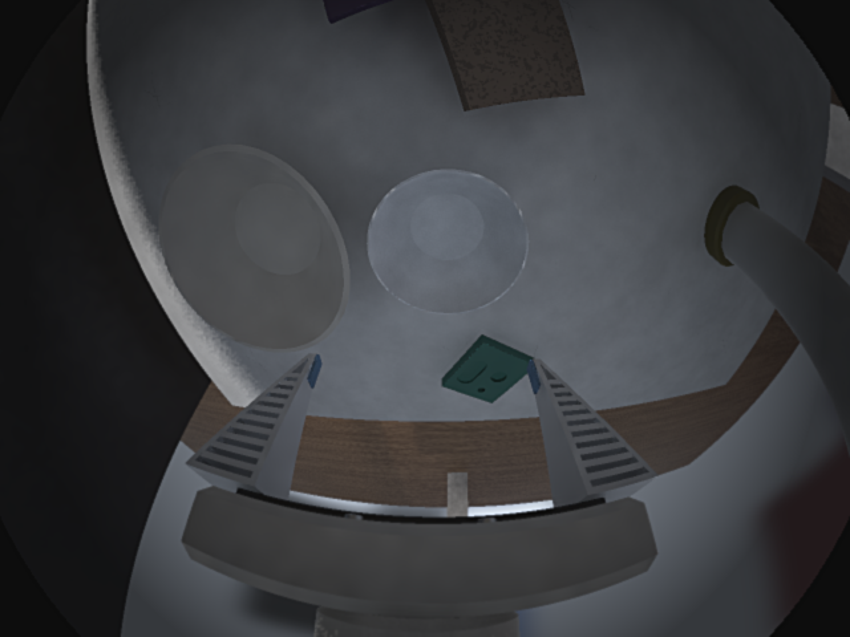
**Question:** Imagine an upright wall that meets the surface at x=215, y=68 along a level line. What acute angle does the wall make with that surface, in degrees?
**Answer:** 90

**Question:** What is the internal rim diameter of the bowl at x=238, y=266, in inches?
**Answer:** 6.5

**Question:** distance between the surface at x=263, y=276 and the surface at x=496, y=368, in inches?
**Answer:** 10.1

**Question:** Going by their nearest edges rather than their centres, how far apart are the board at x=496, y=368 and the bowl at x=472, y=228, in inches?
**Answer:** 3.0

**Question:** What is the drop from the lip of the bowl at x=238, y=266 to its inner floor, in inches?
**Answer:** 2.4

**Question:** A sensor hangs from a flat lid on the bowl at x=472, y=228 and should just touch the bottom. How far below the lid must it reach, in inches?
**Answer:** 1.6

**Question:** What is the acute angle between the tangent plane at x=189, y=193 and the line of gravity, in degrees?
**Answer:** 32

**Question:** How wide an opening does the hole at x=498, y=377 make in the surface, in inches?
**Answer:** 0.7

